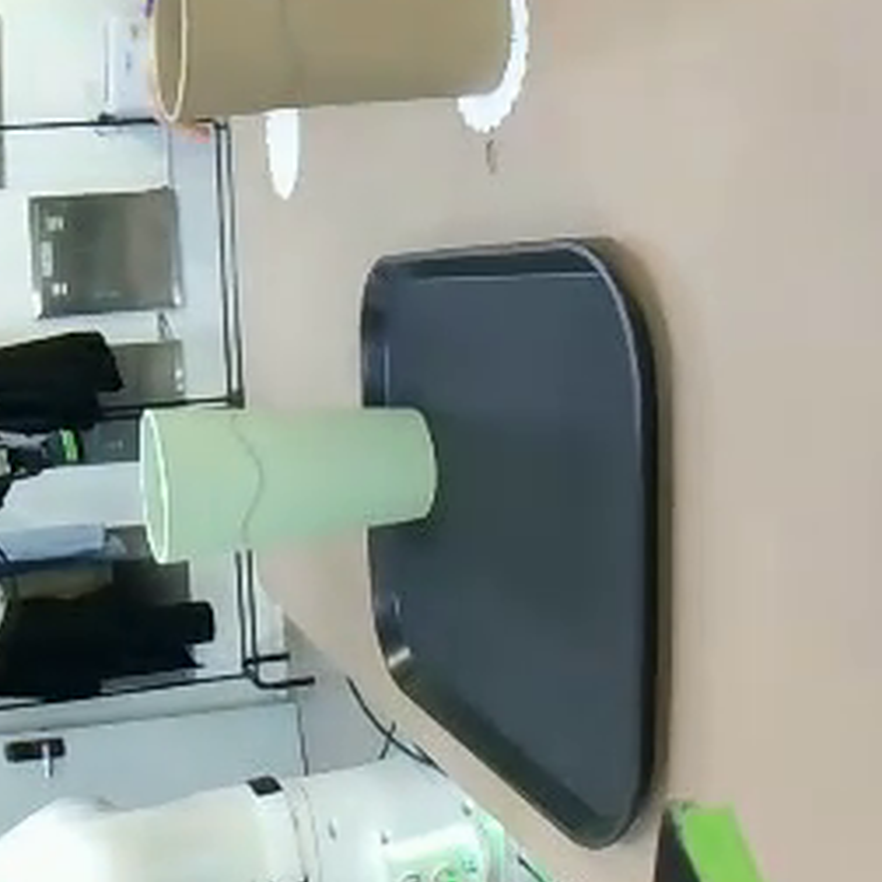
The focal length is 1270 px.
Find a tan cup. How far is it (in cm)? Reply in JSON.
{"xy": [267, 29], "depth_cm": 53.3}
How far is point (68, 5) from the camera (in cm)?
414.0
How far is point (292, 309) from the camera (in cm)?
99.1
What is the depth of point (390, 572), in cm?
79.9
